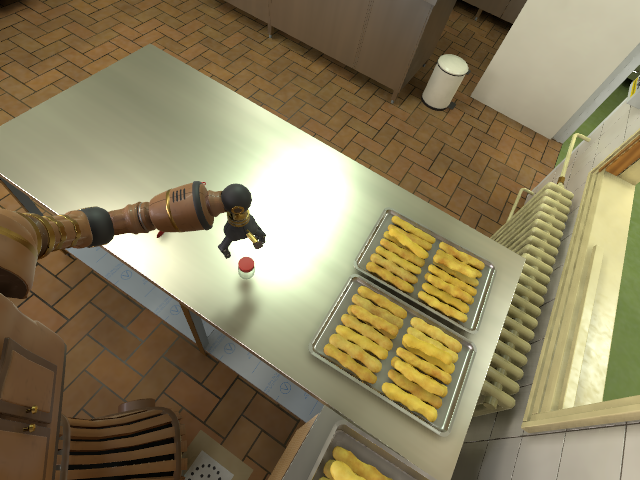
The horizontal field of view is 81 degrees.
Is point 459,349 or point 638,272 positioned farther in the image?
point 638,272

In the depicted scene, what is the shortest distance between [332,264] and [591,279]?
3.190 feet

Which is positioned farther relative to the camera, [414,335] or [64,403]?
[64,403]

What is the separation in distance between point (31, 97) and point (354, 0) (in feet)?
7.728

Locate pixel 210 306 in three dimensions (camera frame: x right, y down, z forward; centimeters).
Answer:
(-34.9, 21.2, 119.6)

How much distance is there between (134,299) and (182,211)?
1.175 meters

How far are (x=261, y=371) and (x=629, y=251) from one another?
2.755 m

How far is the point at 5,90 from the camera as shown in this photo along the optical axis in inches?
101.10

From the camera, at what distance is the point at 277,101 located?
294.9 cm

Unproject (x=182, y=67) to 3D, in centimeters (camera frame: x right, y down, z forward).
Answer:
(-64.4, -80.7, 175.7)

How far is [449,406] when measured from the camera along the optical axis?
1.151m

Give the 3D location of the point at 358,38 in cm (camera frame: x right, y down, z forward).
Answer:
(29.7, -155.7, 290.1)

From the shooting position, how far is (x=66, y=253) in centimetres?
200.5

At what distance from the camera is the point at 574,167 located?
7.361ft

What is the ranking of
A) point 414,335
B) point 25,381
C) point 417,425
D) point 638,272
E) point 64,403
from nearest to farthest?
point 25,381 → point 417,425 → point 414,335 → point 64,403 → point 638,272

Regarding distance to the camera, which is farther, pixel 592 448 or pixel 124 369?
pixel 124 369

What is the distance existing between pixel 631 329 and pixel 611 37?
1960mm

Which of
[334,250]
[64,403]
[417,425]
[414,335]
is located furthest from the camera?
[64,403]

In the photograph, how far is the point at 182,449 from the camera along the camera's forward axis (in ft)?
4.777

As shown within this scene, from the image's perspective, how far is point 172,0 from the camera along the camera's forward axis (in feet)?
11.226

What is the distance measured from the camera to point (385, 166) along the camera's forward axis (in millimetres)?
2774

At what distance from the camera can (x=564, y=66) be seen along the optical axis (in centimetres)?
282.8

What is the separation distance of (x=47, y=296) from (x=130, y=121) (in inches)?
41.71
